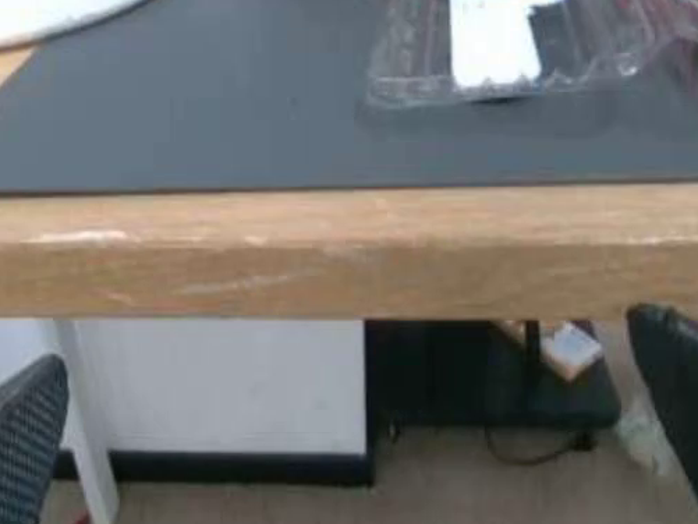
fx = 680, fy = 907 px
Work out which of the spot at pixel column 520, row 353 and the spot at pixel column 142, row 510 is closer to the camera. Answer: the spot at pixel column 142, row 510
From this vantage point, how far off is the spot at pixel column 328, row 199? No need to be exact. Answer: 9 inches
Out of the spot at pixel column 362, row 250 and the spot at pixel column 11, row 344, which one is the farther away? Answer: the spot at pixel column 11, row 344
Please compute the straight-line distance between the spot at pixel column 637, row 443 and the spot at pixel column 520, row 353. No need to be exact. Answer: 9 inches
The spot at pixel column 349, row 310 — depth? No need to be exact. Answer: 8 inches
